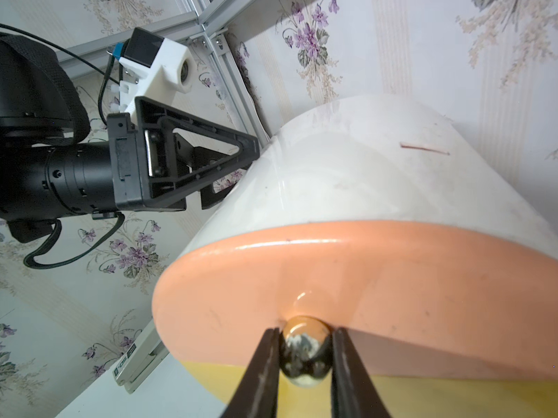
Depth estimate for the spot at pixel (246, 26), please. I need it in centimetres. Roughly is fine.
44 centimetres or so.
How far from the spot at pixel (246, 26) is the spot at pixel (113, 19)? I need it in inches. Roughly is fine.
Close to 8 inches.
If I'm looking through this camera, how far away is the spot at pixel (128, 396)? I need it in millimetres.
That's 369 millimetres.
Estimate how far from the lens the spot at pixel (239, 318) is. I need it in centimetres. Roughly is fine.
Roughly 10 centimetres from the viewpoint.
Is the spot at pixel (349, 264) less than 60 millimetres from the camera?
no
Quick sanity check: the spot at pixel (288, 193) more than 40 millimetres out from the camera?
yes
